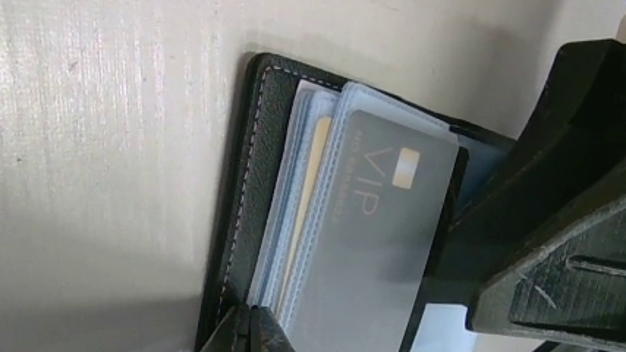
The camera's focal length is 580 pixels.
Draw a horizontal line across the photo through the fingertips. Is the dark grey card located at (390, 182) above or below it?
Above.
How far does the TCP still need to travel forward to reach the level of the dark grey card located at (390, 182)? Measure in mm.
Roughly 38 millimeters.
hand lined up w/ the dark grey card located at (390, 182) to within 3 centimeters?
no
